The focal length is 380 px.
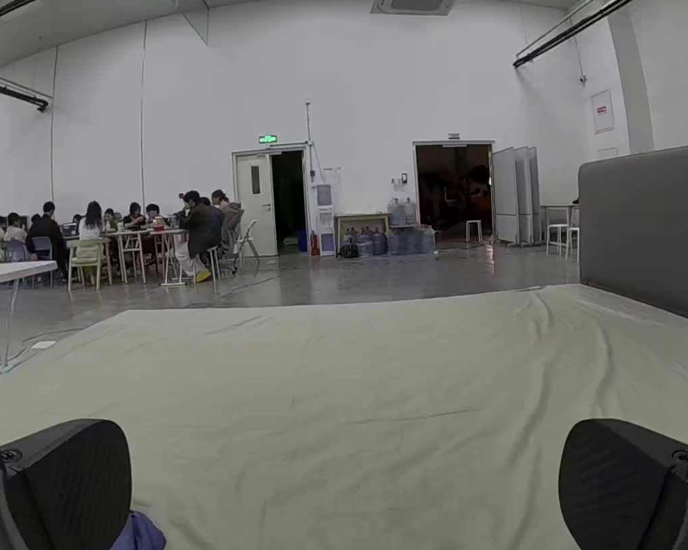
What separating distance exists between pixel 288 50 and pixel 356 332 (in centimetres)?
716.4

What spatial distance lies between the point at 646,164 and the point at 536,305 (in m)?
0.610

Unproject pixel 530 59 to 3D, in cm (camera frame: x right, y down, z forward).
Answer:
(374.9, -419.8, 620.7)

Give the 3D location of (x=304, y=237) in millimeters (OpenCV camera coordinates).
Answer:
(-780, -729, 7464)

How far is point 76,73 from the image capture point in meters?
6.315

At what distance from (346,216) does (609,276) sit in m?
5.719

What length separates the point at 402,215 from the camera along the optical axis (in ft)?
22.515

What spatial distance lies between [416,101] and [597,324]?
6.915 metres

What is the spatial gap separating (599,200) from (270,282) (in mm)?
4075

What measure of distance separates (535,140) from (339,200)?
4.356 meters

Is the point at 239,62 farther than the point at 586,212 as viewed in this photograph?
Yes

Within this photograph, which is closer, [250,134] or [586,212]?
[586,212]

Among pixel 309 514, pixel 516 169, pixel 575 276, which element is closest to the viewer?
pixel 309 514

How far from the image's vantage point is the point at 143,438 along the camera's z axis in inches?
22.59

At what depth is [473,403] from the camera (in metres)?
0.659

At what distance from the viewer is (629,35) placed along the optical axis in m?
5.488

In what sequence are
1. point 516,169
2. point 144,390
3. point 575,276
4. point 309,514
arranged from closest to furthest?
point 309,514
point 144,390
point 575,276
point 516,169

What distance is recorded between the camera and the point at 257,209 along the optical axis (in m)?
7.150

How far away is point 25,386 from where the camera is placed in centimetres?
69.8

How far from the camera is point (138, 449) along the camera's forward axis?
0.540 meters

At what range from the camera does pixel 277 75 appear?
261.62 inches

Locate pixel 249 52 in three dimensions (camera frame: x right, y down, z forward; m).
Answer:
(-1.882, -4.343, 6.524)

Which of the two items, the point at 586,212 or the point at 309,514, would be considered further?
the point at 586,212
